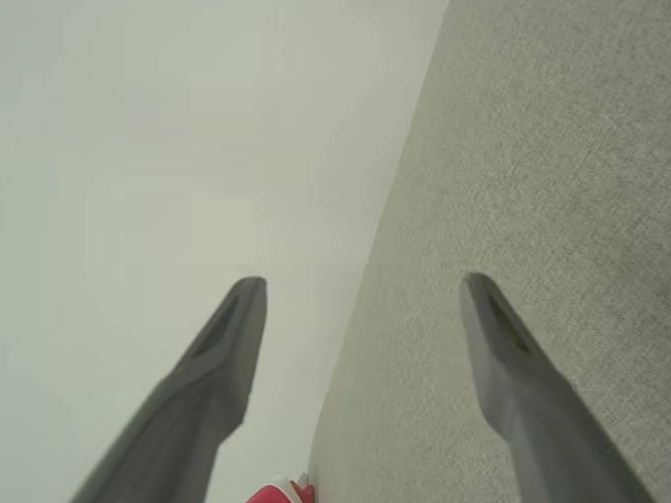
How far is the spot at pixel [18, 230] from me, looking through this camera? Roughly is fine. Roughly 25 inches from the viewpoint.
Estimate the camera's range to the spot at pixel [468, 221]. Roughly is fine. It's 10 inches away.
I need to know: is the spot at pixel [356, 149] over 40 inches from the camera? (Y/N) N
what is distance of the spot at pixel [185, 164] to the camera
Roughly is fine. That's 24 inches.
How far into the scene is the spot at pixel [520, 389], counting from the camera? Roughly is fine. 3 inches, roughly.
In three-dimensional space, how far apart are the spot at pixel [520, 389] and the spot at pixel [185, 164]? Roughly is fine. About 23 inches apart.
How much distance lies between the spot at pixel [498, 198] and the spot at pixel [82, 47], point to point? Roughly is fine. The distance is about 19 inches.
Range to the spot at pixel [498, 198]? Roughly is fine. The spot at pixel [498, 198] sits about 9 inches away.
